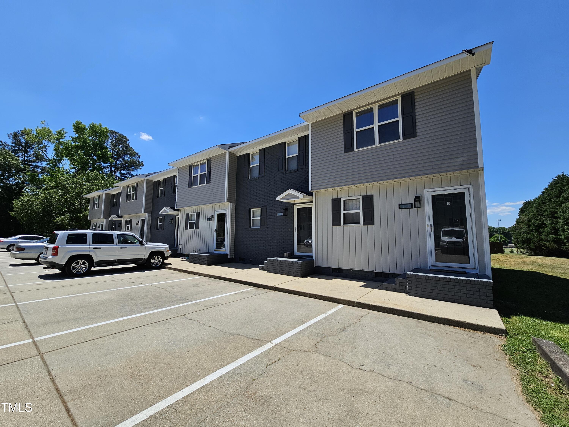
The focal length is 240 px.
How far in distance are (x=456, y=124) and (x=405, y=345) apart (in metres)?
5.90

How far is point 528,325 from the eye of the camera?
412cm

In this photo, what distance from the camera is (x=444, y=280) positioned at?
5.41 m

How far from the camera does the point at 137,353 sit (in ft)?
10.5

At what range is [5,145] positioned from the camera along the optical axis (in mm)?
37094

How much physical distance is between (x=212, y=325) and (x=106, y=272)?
8673mm

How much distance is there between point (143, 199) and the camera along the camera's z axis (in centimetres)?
1888

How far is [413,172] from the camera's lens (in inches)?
269

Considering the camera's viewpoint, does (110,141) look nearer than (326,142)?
No

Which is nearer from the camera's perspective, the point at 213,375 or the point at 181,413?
the point at 181,413

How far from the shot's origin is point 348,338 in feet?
12.2

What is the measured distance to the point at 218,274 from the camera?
8.96 metres

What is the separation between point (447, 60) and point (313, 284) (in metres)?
7.03

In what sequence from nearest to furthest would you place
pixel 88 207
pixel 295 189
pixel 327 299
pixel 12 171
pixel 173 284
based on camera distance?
pixel 327 299 → pixel 173 284 → pixel 295 189 → pixel 88 207 → pixel 12 171

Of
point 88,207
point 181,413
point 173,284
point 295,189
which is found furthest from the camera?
point 88,207

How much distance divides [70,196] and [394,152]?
35947 millimetres

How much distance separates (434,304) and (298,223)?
5.87 m

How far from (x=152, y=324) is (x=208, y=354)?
68.2 inches

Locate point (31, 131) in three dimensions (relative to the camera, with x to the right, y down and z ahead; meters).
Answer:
(-39.09, -12.65, 36.91)

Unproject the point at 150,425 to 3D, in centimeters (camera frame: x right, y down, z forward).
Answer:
(-109, 172, 194)

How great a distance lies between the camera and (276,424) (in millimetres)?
1970

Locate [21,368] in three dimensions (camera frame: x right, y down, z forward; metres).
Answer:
(-3.10, 1.82, 2.81)

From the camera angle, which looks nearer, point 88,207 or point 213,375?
point 213,375
